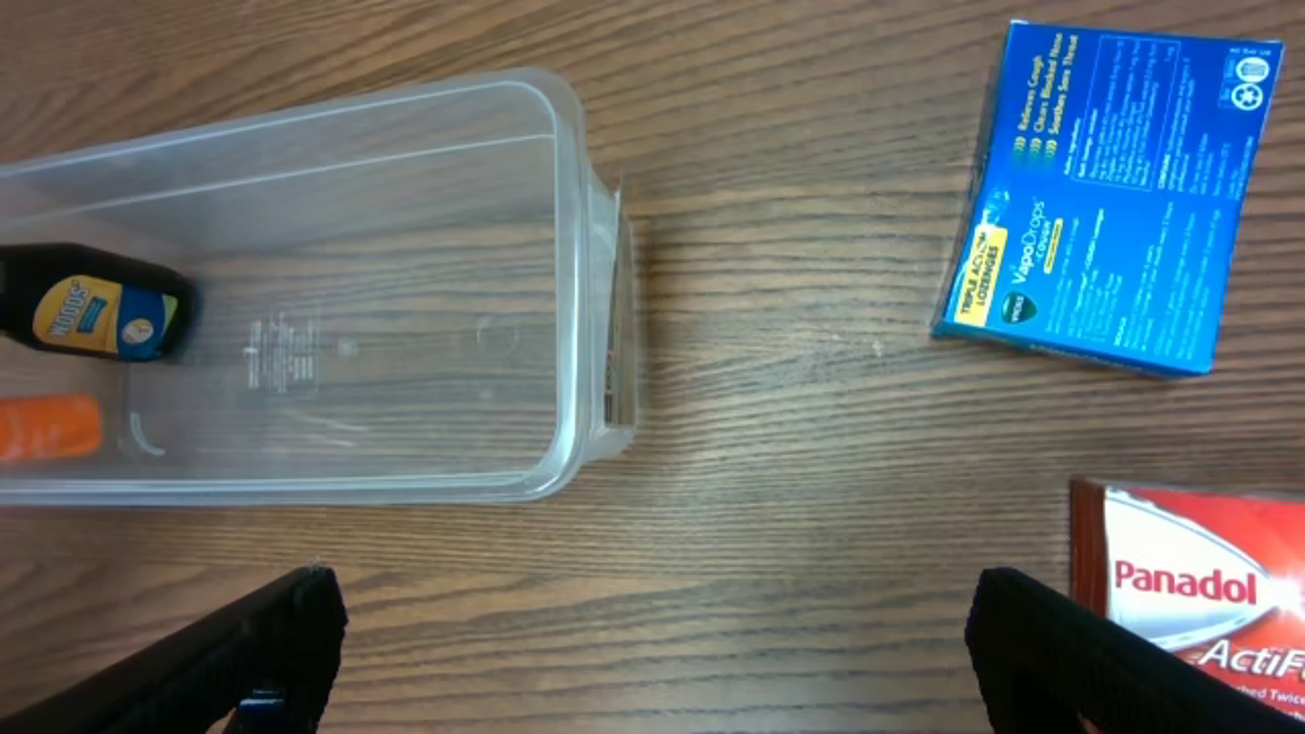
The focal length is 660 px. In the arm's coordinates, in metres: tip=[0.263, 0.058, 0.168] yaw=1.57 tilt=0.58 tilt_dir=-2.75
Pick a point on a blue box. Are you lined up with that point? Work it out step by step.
Blue box: at (1130, 111)
Spot straight below the gripper: (756, 495)
Offset right in the picture: about 0.130 m
Offset up in the picture: about 0.134 m
Picture right, in the arm's axes = (cos(yaw), sin(yaw)) = (cos(1.57), sin(1.57)) = (0.001, 1.000)
Picture up, in the arm's axes = (-sin(yaw), cos(yaw)) = (-1.000, 0.001)
Move = offset right * picture right + offset up * picture up = 0.130 * (0.001, 1.000) + 0.134 * (-1.000, 0.001) = (-0.134, 0.130) m
Goal = tip + move = (0.263, 0.058) + (-0.134, 0.130) = (0.129, 0.188) m
Length of the move = sqrt((-0.134)^2 + 0.130^2) = 0.187 m
Lined up (within 0.02 m)? 0.187 >= 0.02, so no
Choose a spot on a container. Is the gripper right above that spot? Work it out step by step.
Container: at (392, 227)
Spot straight below the gripper: (756, 495)
Offset right in the picture: about -0.177 m
Offset up in the picture: about 0.126 m
Picture right, in the arm's axes = (cos(yaw), sin(yaw)) = (cos(1.57), sin(1.57)) = (0.001, 1.000)
Picture up, in the arm's axes = (-sin(yaw), cos(yaw)) = (-1.000, 0.001)
Move = offset right * picture right + offset up * picture up = -0.177 * (0.001, 1.000) + 0.126 * (-1.000, 0.001) = (-0.126, -0.177) m
Goal = tip + move = (0.263, 0.058) + (-0.126, -0.177) = (0.137, -0.119) m
Length of the move = sqrt((-0.126)^2 + (-0.177)^2) = 0.217 m
Lined up (within 0.02 m)? 0.217 >= 0.02, so no
